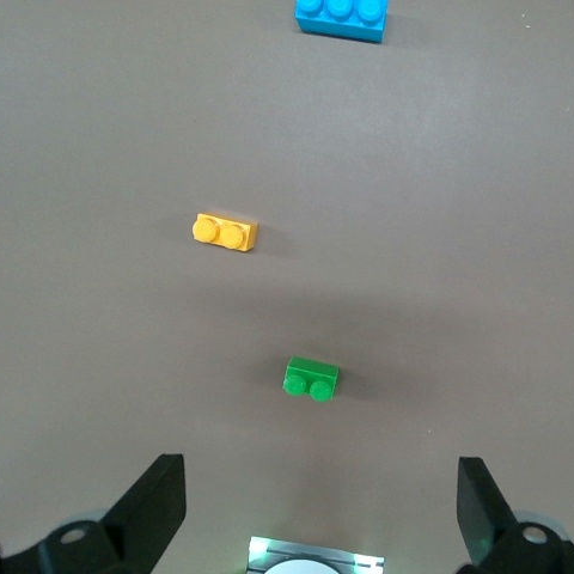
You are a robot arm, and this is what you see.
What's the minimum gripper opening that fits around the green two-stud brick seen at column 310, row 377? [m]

0.041 metres

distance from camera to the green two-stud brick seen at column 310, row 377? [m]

0.565 metres

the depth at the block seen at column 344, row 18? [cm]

47.8 centimetres

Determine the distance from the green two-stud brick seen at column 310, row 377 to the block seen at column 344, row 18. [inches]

15.8 inches

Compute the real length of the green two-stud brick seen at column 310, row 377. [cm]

6.1 centimetres

